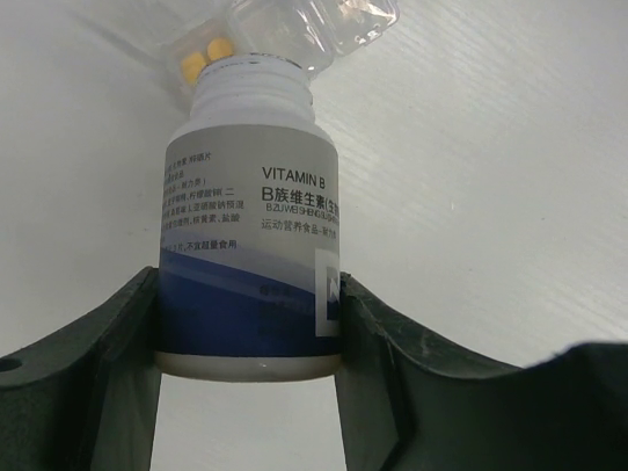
From the image, the width of the small bottle is estimated at 0.046 meters.
The estimate for the length of the small bottle is 0.084 meters.
